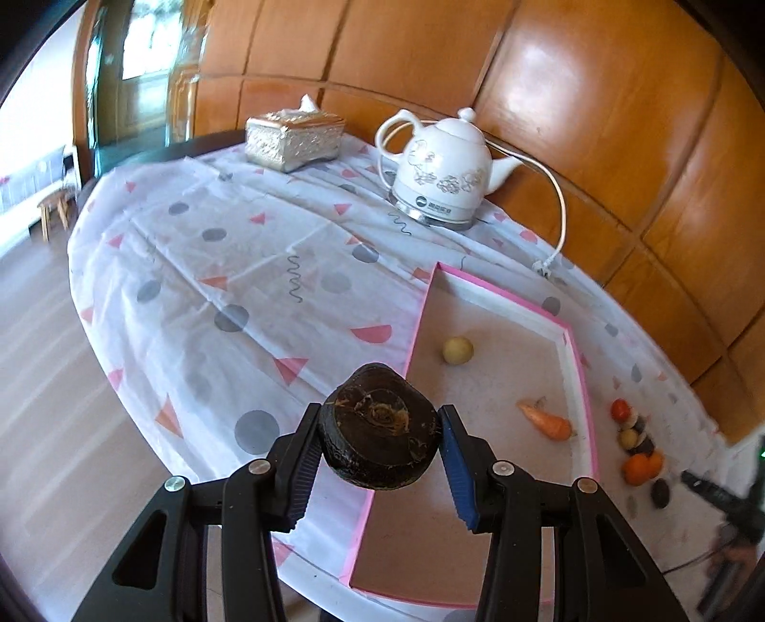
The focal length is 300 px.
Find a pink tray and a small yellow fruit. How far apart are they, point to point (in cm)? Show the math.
Pink tray: pixel (510, 367), depth ≈ 27.3 cm
Small yellow fruit: pixel (458, 351), depth ≈ 24.1 cm
Gap in the image plane ≈ 6.7 cm
Depth gap = 27.3 - 24.1 = 3.2 cm
Straight-line distance = √(gap in the image plane² + depth gap²) = √(6.7² + 3.2²) = 7.4 cm
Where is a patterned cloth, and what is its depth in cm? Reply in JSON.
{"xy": [229, 267], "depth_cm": 26.4}
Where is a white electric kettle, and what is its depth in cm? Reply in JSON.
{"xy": [442, 172], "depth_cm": 37.3}
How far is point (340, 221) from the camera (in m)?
0.366
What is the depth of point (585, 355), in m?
0.338
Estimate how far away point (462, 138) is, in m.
0.353
